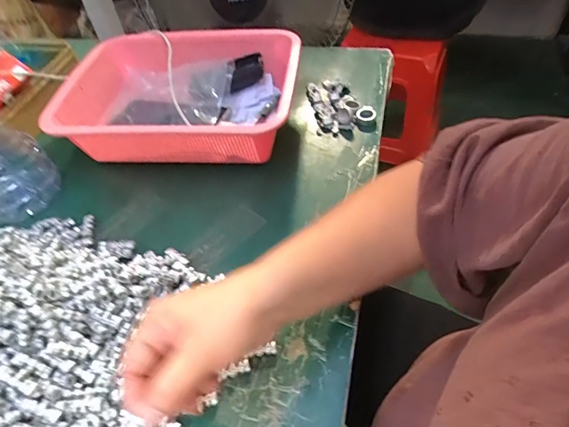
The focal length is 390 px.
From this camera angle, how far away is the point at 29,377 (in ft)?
1.034

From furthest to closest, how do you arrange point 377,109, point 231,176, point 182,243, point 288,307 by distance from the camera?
point 377,109 > point 231,176 > point 182,243 > point 288,307

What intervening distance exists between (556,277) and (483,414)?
0.085 metres

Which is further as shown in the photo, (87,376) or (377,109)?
(377,109)

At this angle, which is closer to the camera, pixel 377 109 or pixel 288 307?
pixel 288 307

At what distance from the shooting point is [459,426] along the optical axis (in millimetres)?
227

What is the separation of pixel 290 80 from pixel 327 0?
0.491 m

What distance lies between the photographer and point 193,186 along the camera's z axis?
474 mm

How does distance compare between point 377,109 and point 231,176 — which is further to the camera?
point 377,109

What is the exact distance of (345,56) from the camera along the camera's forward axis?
63.3cm

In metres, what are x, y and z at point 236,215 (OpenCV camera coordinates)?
(-0.055, 0.002, 0.448)

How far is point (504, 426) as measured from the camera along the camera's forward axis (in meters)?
0.202

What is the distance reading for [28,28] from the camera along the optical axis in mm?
1605

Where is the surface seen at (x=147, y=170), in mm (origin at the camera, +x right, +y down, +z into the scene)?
(-175, -56, 502)

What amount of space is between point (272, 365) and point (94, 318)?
6.45 inches

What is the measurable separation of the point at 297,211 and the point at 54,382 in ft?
0.908

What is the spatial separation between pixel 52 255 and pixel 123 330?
0.123 metres

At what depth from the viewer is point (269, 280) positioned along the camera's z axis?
0.264 metres

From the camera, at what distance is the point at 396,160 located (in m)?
1.344

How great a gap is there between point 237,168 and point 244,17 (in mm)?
332

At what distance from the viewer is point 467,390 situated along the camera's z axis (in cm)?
23.7

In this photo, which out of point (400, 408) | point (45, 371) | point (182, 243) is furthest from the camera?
point (182, 243)

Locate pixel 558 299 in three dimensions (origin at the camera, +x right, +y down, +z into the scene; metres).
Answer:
(0.145, 0.046, 0.208)
